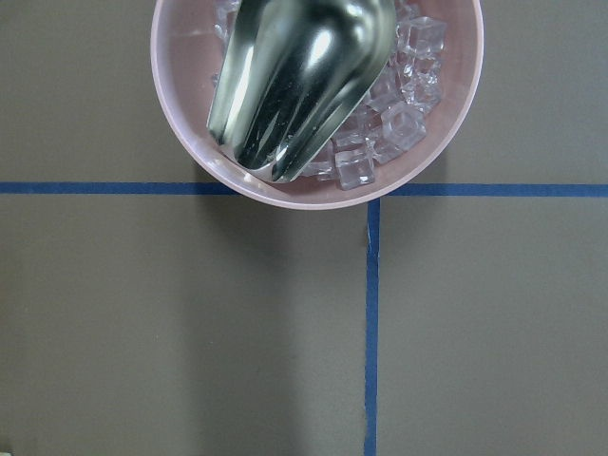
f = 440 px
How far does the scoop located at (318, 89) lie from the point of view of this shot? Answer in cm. Roughly 28.4 centimetres.
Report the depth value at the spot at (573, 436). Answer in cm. The spot at (573, 436) sits about 35.3 centimetres away.
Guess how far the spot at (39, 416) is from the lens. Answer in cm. Around 37.9 centimetres.
